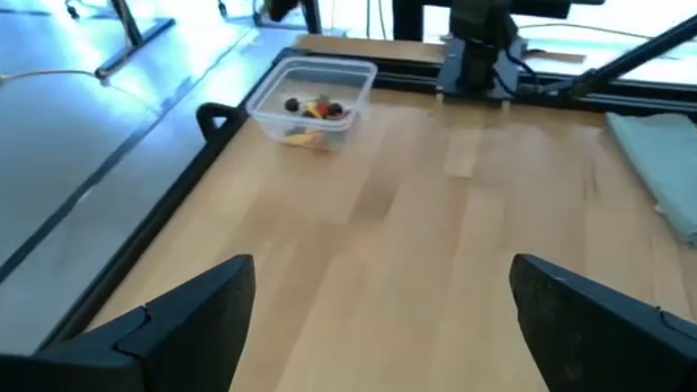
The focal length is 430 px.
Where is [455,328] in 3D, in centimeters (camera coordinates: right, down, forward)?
(11.2, 13.9, 44.6)

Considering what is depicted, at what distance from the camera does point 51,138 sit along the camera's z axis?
2.223m

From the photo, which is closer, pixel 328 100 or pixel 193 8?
pixel 328 100

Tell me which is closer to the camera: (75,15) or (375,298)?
(375,298)

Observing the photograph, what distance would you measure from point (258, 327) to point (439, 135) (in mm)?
393

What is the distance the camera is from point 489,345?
1.413 feet

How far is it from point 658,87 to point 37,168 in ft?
8.060

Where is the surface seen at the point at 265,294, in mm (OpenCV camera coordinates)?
(-97, 114, 488)

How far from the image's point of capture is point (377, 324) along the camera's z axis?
0.454 m

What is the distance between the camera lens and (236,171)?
639mm

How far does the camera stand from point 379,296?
18.80 inches

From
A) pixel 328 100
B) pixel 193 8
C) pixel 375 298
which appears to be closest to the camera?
pixel 375 298

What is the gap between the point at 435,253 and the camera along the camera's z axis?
51.3 cm

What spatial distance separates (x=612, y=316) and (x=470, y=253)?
17.74 inches

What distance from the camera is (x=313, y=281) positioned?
497 millimetres

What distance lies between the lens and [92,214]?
180.9 centimetres

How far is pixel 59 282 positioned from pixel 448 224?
1.621 metres

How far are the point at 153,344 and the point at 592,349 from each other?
7.6 centimetres

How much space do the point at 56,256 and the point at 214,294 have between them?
195.6 centimetres

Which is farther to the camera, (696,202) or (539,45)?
(539,45)

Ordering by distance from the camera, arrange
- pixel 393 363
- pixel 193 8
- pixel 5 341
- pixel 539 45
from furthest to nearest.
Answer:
pixel 193 8 → pixel 5 341 → pixel 539 45 → pixel 393 363

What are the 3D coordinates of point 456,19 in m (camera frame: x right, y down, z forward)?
(0.160, -0.263, 0.638)

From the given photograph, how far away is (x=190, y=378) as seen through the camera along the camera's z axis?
82 mm
